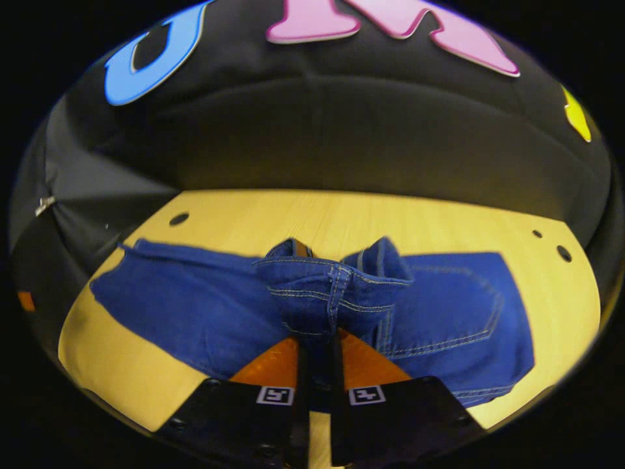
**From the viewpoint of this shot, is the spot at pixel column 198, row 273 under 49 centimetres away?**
yes

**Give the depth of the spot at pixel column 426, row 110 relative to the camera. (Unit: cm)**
26.4 centimetres

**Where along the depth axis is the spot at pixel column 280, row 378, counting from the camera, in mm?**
70 millimetres

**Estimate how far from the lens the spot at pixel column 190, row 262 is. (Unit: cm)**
26.5 centimetres

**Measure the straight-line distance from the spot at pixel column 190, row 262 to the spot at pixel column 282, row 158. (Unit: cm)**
30.4 centimetres

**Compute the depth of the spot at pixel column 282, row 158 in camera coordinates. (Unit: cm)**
42.4 centimetres

